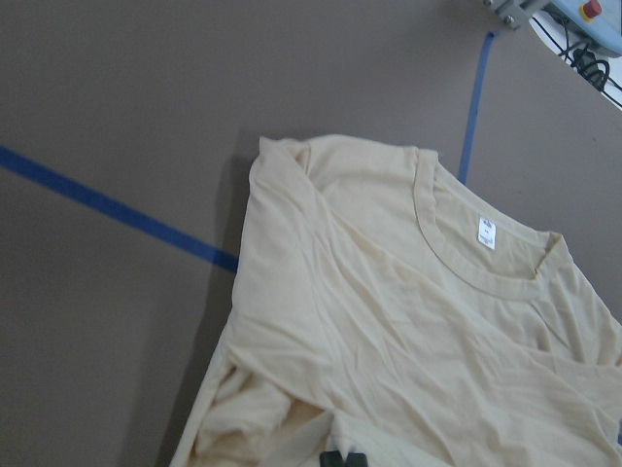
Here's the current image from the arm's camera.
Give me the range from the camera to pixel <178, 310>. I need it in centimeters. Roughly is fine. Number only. 27
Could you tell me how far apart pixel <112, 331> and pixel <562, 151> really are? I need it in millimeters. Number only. 482
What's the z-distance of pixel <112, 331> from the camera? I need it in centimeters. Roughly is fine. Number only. 25
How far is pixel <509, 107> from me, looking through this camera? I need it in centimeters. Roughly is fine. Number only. 47
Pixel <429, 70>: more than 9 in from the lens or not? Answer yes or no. yes
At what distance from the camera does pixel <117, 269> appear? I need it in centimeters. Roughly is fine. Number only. 26
